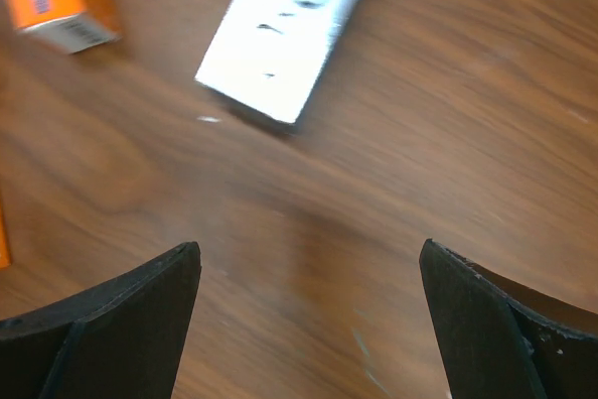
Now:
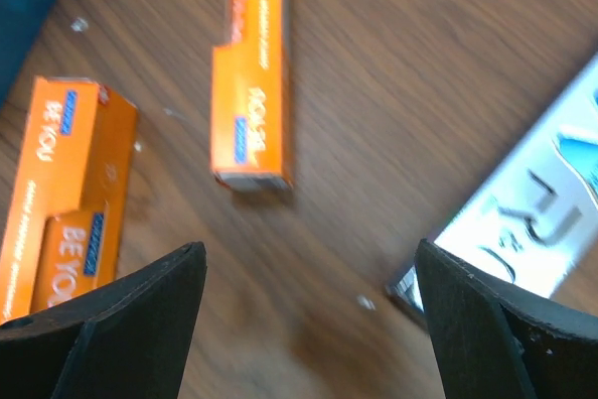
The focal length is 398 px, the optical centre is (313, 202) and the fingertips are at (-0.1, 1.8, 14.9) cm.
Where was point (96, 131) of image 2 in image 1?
out of view
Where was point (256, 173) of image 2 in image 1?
[62, 20]
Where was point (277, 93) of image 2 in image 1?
out of view
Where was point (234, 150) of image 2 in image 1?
[34, 4]
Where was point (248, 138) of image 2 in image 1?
out of view
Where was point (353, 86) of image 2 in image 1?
out of view
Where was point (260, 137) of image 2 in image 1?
out of view
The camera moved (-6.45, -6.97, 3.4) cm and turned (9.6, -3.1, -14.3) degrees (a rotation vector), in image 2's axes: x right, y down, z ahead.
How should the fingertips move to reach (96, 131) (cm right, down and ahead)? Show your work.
In image 1: out of view, so can't triangulate
Depth: about 18.9 cm
Right of the camera = (x - centre x) * depth / focal length = (96 - 313) * 18.9 / 398 = -10.3 cm
Down from the camera = (y - centre y) * depth / focal length = (131 - 202) * 18.9 / 398 = -3.4 cm
From the fingertips = (right, down, depth) - fingertips = (-10.3, -3.4, 18.9) - (-0.1, 1.8, 14.9) = (-10.2, -5.2, 4.0) cm
Would the fingertips close on that exact spot? no
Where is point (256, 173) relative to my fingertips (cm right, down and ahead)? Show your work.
In image 1: (62, 20)
Lens distortion: small
With the camera's turn undone = (62, 20) rotated by (-9.6, 3.1, 14.3) degrees = (146, 52)
Disparity in y = 52 - 173 = -121 px
Pixels from centre = 52 - 202 = -150 px
Depth = (focal length * move down - pixels from centre * move ahead) / disparity = (398 * (-6.97) - (-150) * 3.4) / (-121) = (-2774.06 - (-510)) / (-121) = -2264.06 / (-121) = 18.7 cm
Right of the camera = (x - centre x) * depth / focal length = (256 - 313) * 18.7 / 398 = -2.7 cm
Down from the camera = (y - centre y) * depth / focal length = (173 - 202) * 18.7 / 398 = -1.4 cm
From the fingertips = (right, down, depth) - fingertips = (-2.7, -1.4, 18.7) - (-0.1, 1.8, 14.9) = (-2.6, -3.2, 3.8) cm
Would the fingertips close on that exact spot? no
